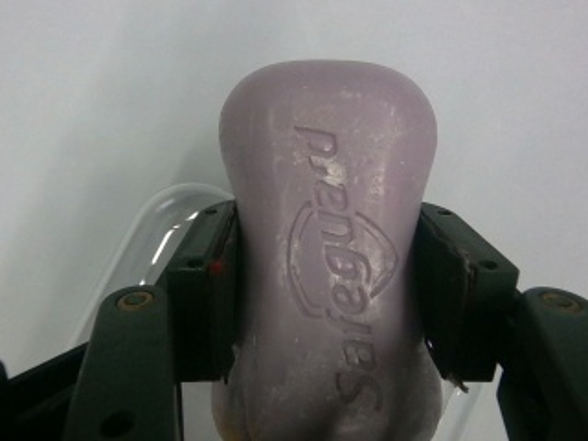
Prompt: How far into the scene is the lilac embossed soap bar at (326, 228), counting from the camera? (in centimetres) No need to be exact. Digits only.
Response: 8

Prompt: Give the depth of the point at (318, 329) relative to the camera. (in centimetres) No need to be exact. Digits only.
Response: 8

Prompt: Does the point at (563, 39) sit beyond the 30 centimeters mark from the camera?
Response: No

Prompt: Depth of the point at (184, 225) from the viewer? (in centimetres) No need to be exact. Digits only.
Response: 16

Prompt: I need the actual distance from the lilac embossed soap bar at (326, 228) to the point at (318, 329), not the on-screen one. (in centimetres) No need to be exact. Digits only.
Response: 2

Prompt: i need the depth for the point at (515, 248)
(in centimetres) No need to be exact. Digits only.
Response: 16

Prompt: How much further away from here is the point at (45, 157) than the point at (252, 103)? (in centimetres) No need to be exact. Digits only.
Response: 8

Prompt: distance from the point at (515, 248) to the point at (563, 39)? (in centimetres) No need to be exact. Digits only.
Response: 9

